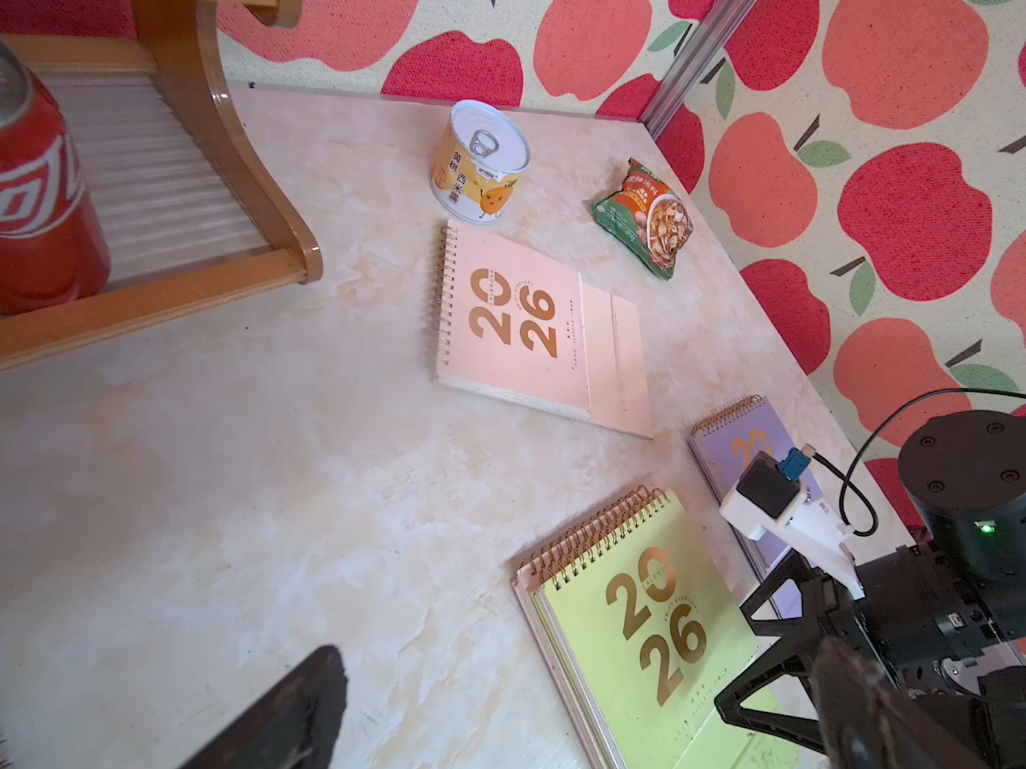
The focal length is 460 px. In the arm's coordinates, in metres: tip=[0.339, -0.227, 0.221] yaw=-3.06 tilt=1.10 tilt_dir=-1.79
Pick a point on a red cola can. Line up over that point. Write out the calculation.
Red cola can: at (28, 258)
Going straight down, the gripper lands at: (377, 689)
Error right in the picture ≈ -0.188 m
Error up in the picture ≈ 0.148 m
Picture right, in the arm's axes = (cos(yaw), sin(yaw)) = (cos(-3.06), sin(-3.06)) = (-0.997, -0.082)
Picture up, in the arm's axes = (-sin(yaw), cos(yaw)) = (0.082, -0.997)
Move = error right × picture right + error up × picture up = -0.188 × (-0.997, -0.082) + 0.148 × (0.082, -0.997) = (0.200, -0.132) m
Goal = tip + move = (0.339, -0.227) + (0.200, -0.132) = (0.539, -0.359) m
Distance to move = √(0.200² + (-0.132)²) = 0.240 m
Lined up already (within 0.02 m)? 0.240 ≥ 0.02, so no
